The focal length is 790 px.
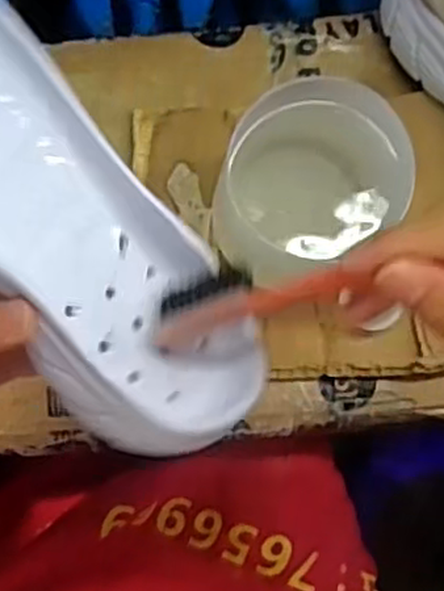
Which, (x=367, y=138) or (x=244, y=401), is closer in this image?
(x=244, y=401)

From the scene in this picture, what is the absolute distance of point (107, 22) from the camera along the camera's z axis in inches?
21.22

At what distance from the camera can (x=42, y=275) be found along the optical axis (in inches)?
11.49

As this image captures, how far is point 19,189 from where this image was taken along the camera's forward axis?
0.289 m

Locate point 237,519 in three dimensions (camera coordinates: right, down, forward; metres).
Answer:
(0.009, 0.146, 0.505)

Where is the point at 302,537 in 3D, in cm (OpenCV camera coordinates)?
(5.1, 15.6, 50.4)

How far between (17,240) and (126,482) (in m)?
0.270

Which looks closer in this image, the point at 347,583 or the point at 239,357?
the point at 239,357

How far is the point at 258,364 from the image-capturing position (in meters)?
0.328

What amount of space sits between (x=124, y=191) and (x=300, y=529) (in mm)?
284

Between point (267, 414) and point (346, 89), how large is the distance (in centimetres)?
18.2

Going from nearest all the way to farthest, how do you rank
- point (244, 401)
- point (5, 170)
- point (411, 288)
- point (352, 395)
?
point (411, 288), point (5, 170), point (244, 401), point (352, 395)

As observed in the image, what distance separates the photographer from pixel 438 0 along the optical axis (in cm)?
45.3

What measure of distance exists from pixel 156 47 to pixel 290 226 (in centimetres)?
14.9

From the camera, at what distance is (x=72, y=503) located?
0.514 m

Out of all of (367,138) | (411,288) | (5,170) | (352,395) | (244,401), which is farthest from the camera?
(352,395)

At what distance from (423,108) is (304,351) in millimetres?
163

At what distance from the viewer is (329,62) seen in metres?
0.507

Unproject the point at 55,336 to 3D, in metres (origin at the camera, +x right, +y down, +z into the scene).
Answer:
(-0.060, 0.015, 0.279)

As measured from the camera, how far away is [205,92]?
1.619 ft

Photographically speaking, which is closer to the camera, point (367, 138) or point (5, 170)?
point (5, 170)

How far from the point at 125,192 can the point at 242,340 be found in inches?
3.04

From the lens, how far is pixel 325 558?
51.0 centimetres
